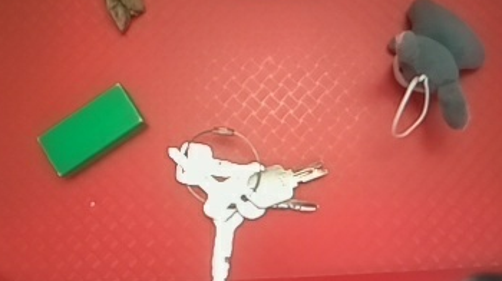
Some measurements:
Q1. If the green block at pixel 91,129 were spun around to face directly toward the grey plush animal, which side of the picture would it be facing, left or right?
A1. Right.

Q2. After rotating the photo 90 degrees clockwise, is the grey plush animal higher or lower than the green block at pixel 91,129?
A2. Lower.

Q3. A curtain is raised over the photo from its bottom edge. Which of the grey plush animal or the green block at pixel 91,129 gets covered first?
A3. The green block.

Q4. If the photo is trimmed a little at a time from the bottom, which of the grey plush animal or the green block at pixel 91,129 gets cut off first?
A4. The green block.

